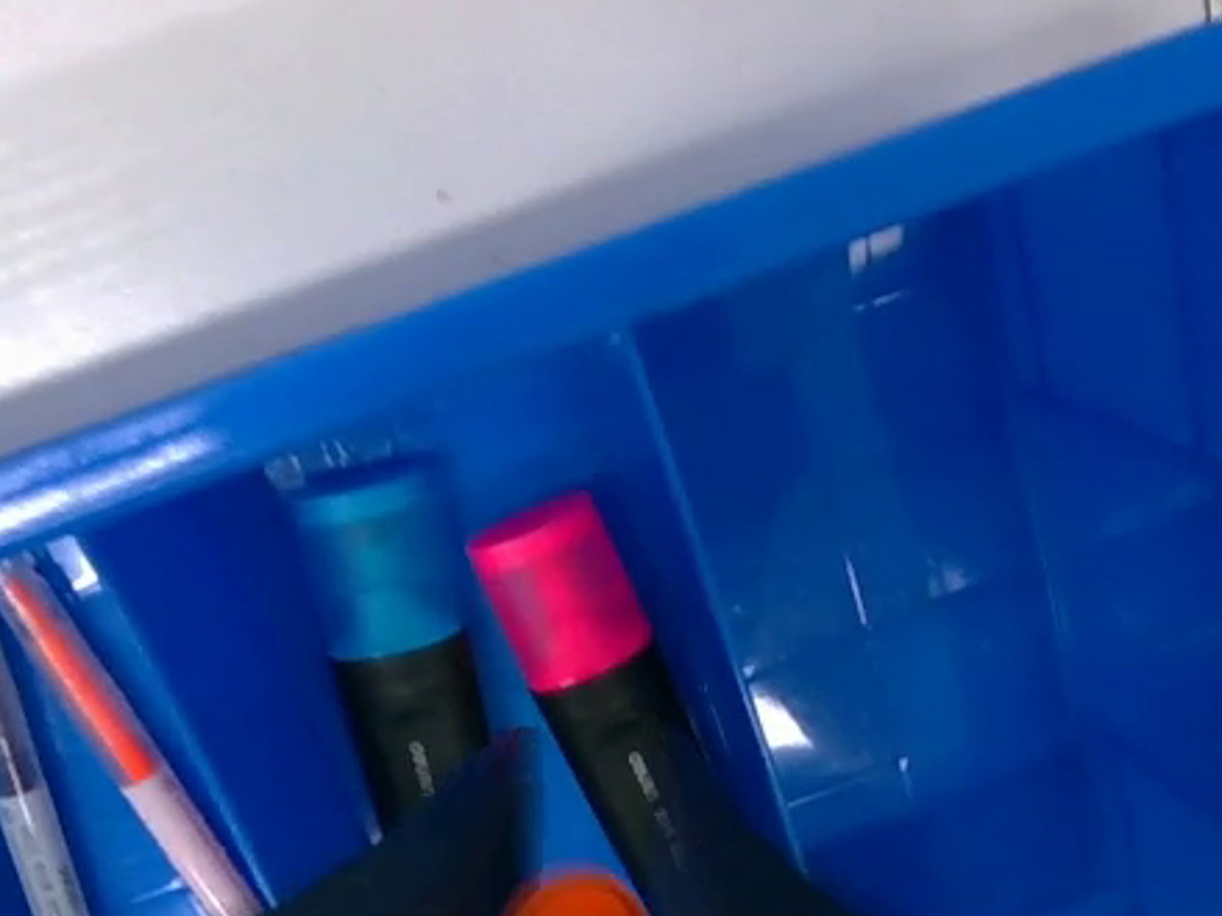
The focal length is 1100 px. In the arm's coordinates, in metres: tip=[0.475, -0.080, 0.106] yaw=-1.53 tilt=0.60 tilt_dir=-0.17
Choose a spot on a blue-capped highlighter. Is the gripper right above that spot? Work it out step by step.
Blue-capped highlighter: pixel (377, 538)
Spot straight below the gripper: (591, 755)
Offset right in the picture: about -0.033 m
Offset up in the picture: about 0.016 m
Picture right, in the arm's axes = (cos(yaw), sin(yaw)) = (cos(-1.53), sin(-1.53)) = (0.041, -0.999)
Picture up, in the arm's axes = (-sin(yaw), cos(yaw)) = (0.999, 0.041)
Move = offset right * picture right + offset up * picture up = -0.033 * (0.041, -0.999) + 0.016 * (0.999, 0.041) = (0.015, 0.034) m
Goal = tip + move = (0.475, -0.080) + (0.015, 0.034) = (0.490, -0.046) m
Distance to move = sqrt(0.015^2 + 0.034^2) = 0.037 m
Lined up (within 0.02 m)? 0.037 >= 0.02, so no
